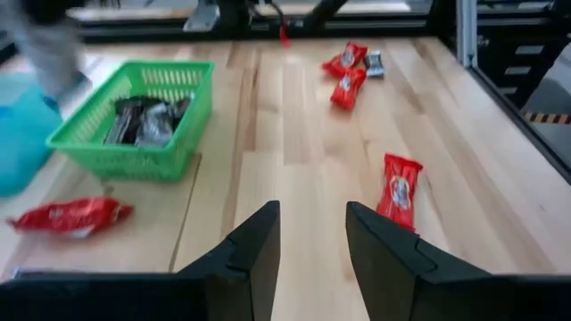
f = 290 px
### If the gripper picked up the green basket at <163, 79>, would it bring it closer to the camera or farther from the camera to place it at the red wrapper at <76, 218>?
closer

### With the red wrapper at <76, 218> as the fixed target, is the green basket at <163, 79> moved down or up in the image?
down

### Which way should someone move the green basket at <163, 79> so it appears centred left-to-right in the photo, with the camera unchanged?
right

